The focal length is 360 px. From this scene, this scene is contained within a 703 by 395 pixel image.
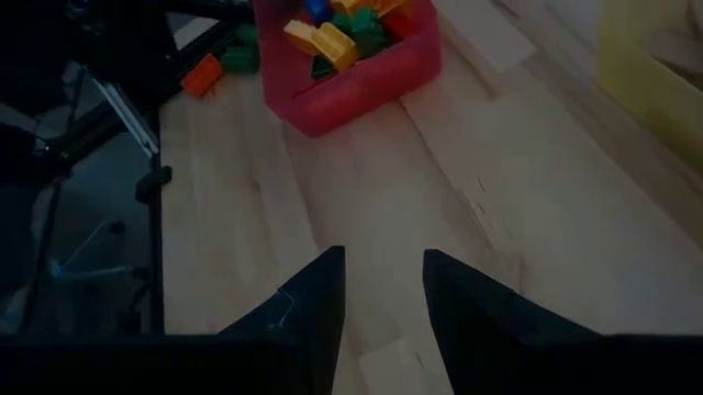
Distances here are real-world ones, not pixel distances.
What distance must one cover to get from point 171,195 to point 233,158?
10.2cm

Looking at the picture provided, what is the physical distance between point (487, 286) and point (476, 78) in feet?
1.055

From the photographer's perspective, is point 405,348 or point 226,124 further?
point 226,124

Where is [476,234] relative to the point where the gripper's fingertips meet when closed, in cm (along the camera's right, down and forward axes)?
(8.8, 1.0, 18.0)

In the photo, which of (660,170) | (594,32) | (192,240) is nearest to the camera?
(660,170)

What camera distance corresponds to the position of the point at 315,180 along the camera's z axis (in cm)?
38.1

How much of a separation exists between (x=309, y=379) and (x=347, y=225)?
280mm

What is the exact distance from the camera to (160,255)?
1.416ft

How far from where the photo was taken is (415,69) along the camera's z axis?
1.165ft

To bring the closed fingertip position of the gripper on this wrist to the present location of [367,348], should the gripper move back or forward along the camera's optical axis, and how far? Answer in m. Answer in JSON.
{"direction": "forward", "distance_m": 0.176}

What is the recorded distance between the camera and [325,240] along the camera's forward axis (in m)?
0.344

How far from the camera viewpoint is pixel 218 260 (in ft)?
1.278

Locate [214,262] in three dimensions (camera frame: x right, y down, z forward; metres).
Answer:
(-0.153, 0.070, 0.390)

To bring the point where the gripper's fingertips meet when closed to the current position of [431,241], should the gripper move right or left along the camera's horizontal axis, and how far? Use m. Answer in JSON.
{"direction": "right", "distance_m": 0.054}

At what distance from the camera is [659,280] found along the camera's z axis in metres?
0.229

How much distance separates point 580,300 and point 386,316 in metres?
0.140

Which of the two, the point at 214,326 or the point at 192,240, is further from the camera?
the point at 192,240

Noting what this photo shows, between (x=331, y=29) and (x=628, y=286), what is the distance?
374mm

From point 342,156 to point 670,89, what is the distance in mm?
265

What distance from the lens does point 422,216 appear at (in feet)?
1.031

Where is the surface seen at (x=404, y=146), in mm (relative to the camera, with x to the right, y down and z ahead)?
(50, -52, 353)

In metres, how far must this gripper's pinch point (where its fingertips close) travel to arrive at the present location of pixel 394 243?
0.208

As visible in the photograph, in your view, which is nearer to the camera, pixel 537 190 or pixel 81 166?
pixel 537 190

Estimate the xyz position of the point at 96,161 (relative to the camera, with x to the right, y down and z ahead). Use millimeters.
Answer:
(-439, -64, 602)

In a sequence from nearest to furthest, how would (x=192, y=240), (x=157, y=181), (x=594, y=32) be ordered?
(x=594, y=32) → (x=192, y=240) → (x=157, y=181)

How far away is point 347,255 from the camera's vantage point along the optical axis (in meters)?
0.328

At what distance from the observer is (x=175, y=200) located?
0.466 meters
